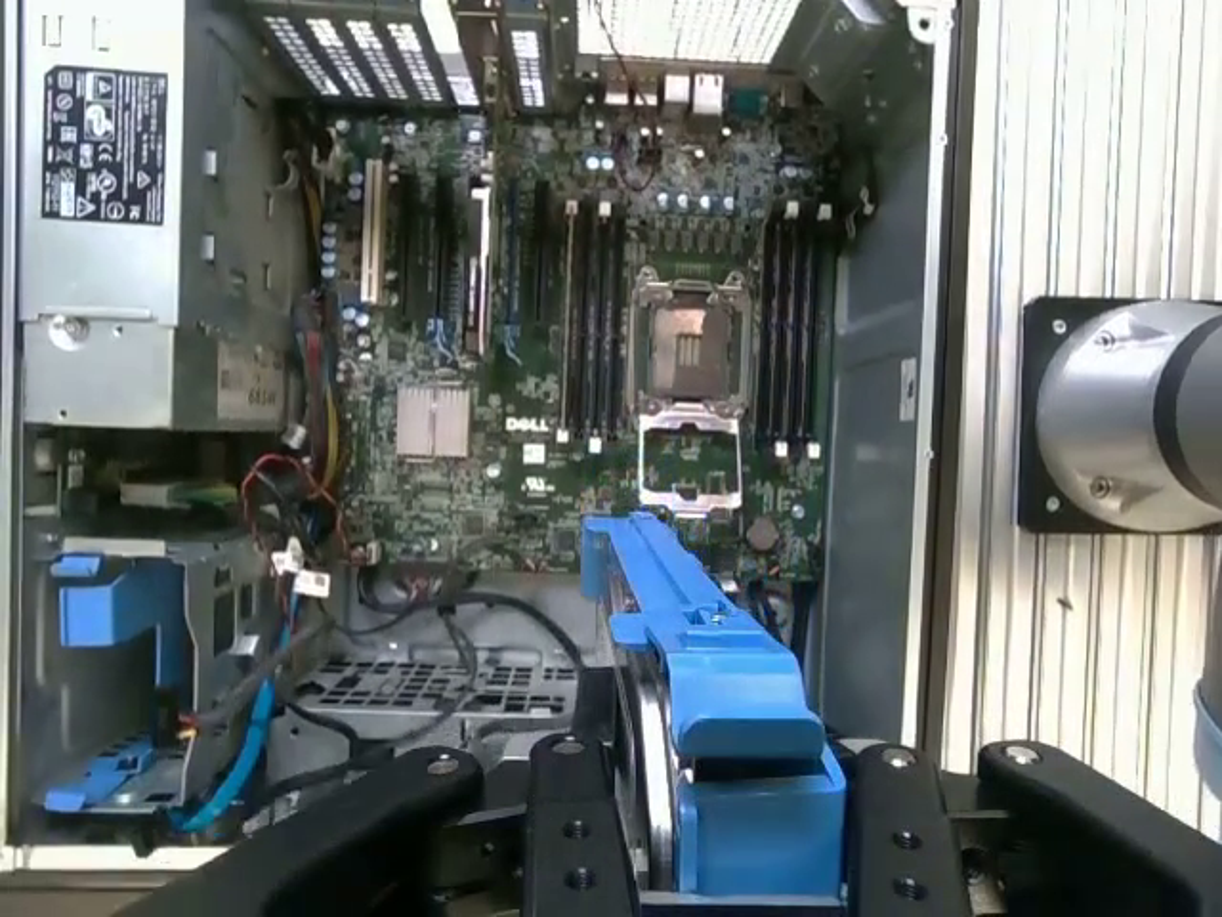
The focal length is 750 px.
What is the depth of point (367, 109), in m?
0.457
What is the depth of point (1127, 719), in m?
0.518
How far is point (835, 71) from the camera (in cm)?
39.2
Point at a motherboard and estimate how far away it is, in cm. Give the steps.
Location: (583, 304)
Endpoints: (339, 333), (830, 347)
Size in pixels = √((830 - 339)² + (347 - 333)²) = 491 px
True size ≈ 30.7 cm
Depth = focal length · true size / size in pixels = 750 · 30.7 / 491 = 46.9 cm
